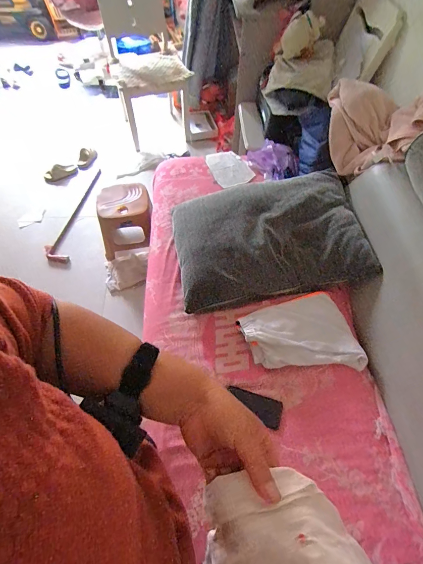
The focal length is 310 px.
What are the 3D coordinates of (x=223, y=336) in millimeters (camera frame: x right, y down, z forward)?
(38, 168, 967)

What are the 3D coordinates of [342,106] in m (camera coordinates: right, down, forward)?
(0.460, -0.613, 1.084)

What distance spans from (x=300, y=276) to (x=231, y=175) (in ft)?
1.947

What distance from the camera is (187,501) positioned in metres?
0.741

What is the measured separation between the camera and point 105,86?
7.642 ft

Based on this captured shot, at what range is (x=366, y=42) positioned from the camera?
121.9 cm

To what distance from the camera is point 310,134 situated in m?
1.187

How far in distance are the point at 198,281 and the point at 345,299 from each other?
47.8 centimetres

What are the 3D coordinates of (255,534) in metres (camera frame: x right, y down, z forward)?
(0.038, 0.219, 0.271)

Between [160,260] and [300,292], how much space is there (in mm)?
505

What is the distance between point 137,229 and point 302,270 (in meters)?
0.807

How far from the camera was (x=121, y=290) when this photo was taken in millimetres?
1472

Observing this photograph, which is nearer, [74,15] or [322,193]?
[322,193]

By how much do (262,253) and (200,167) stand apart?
552 millimetres

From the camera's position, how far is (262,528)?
27.1 centimetres

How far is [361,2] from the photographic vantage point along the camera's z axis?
4.314 ft

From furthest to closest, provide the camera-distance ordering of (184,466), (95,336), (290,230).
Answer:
(290,230), (184,466), (95,336)

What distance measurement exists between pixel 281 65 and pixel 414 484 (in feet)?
5.274

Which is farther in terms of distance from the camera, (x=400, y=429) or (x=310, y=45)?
(x=310, y=45)

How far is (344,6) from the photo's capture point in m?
1.321

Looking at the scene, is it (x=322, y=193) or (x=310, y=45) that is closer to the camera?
(x=322, y=193)

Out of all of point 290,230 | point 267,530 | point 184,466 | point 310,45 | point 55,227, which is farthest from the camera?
point 55,227

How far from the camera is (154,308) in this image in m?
1.033
